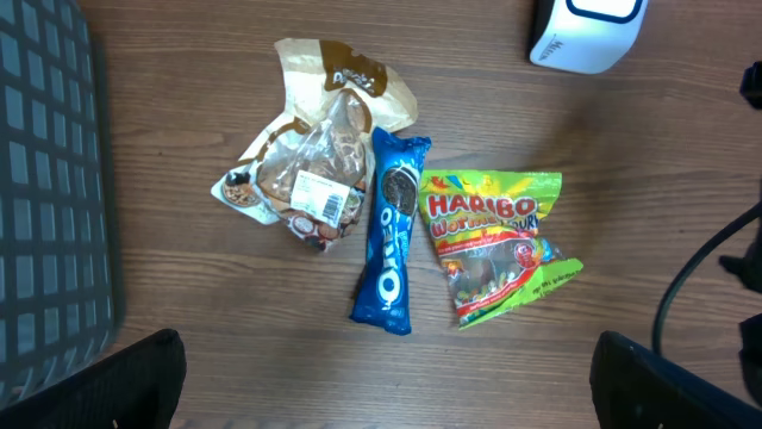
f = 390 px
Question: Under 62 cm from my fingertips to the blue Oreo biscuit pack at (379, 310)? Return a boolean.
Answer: true

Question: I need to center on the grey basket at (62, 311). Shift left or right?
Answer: The grey basket? left.

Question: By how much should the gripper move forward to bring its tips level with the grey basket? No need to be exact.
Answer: That'd be 14 cm.

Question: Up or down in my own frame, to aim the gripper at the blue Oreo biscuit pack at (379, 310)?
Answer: The gripper should go down.

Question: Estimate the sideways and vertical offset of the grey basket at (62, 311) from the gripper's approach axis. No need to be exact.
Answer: It's 23 cm to the left and 11 cm down.

